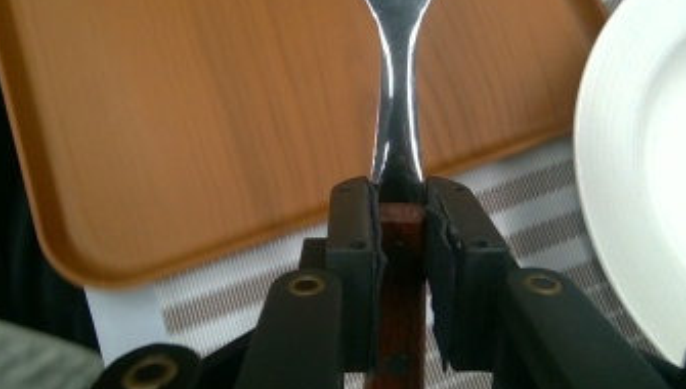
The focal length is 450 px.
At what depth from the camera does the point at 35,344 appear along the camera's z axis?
0.257 meters

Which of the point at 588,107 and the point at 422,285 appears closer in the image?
the point at 422,285

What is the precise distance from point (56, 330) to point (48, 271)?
3.4 cm

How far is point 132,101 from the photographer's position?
0.674 feet

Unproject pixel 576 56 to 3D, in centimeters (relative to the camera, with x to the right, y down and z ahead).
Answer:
(11.2, -6.7, 20.8)

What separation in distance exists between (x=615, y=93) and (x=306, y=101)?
0.131 metres

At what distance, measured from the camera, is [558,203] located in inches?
7.84

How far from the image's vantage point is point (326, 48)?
0.210 metres

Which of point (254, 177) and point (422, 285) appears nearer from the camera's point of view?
point (422, 285)

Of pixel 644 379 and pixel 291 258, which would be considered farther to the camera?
pixel 291 258

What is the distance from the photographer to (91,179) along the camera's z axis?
20.0 centimetres

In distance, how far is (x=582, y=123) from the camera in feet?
0.557

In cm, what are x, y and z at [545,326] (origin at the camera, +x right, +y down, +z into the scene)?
(2.8, 1.8, 6.0)

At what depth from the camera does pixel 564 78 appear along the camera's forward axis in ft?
0.678

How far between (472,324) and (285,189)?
0.134 m

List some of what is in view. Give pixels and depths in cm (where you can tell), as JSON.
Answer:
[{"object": "tray", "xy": [201, 95], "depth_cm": 20.6}, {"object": "fork", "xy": [396, 74]}]

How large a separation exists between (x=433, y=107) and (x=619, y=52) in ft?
0.258

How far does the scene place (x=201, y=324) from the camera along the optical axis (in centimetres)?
19.2
